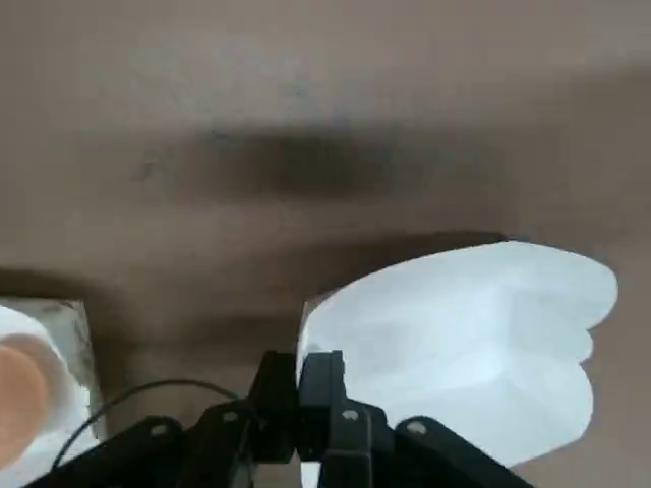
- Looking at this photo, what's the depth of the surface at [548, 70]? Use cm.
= 17.3
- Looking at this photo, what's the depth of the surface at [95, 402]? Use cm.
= 18.2
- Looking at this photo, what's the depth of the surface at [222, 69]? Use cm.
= 15.9
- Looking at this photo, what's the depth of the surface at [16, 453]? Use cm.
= 17.3
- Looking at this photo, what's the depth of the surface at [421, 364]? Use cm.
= 20.9
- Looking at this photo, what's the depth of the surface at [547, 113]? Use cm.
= 17.9
